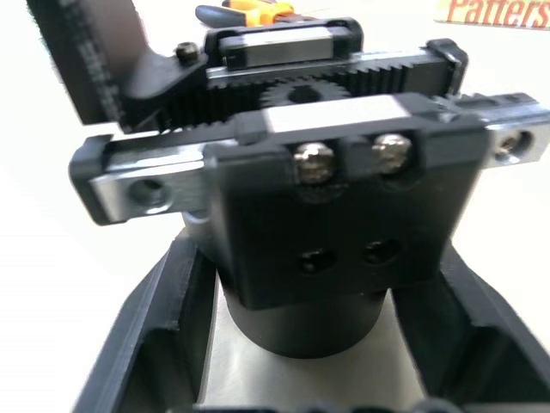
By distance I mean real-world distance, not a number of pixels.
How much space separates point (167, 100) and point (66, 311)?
80mm

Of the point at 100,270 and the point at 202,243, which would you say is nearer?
the point at 202,243

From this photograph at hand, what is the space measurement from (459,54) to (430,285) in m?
0.046

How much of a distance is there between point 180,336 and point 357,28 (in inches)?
2.67

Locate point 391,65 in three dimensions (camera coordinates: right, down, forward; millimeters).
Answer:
(23, -27, 65)

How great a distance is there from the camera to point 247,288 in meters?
0.059

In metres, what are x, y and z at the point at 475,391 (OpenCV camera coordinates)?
(0.038, 0.035, 0.062)

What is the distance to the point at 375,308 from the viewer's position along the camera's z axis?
8.2 cm

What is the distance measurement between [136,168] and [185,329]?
0.029 m

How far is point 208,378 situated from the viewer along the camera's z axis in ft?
0.288

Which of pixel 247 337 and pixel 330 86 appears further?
pixel 247 337

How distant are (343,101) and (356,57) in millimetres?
18

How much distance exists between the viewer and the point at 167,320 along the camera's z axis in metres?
0.058

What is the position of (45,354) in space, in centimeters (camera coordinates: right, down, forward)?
(-6.4, 4.2, 9.3)

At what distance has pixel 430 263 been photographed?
60 millimetres

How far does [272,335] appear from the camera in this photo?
8.1 centimetres

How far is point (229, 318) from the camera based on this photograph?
10.0 centimetres

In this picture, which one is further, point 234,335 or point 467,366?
point 234,335

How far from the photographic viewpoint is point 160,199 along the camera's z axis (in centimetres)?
5.5

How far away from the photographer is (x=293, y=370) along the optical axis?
88mm

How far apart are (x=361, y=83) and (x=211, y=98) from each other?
0.097 ft
